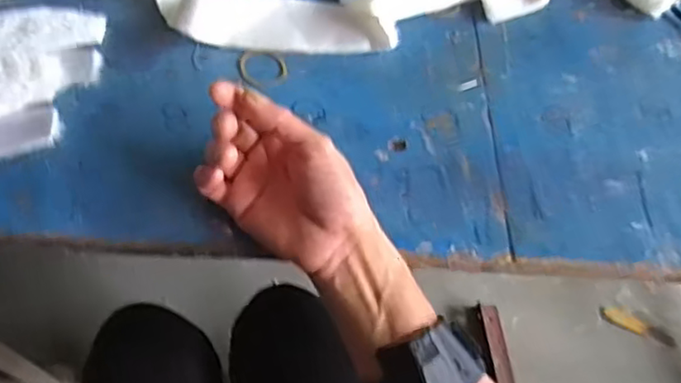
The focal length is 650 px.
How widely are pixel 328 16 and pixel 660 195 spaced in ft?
0.84

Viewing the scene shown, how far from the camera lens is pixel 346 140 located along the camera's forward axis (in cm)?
46.2

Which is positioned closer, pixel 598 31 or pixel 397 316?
pixel 397 316

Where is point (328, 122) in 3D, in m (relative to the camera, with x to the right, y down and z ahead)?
(-0.010, -0.050, 0.468)

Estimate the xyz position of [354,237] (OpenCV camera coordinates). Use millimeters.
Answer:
(6, 26, 388)

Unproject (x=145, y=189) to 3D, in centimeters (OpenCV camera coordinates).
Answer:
(-13.6, -0.1, 43.7)

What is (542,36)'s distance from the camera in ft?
1.69

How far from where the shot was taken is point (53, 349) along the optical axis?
3.425ft

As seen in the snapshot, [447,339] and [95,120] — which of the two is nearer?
[447,339]

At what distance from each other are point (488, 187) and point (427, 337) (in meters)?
0.15

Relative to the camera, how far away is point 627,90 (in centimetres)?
49.8

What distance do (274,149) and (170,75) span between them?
12.4cm

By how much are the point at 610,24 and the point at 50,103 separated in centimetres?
42.9

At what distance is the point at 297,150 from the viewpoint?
0.39 metres

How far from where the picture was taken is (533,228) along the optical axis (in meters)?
0.44

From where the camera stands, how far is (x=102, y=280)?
107.5 cm

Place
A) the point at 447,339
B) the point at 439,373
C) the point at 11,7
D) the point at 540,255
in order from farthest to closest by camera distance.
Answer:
the point at 11,7, the point at 540,255, the point at 447,339, the point at 439,373

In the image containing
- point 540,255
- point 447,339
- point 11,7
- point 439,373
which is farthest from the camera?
point 11,7

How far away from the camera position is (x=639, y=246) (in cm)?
44.0

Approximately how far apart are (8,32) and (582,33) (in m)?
0.44

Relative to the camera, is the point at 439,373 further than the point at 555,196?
No

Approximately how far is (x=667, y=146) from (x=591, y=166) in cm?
5.7

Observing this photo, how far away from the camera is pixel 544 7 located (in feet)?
1.72
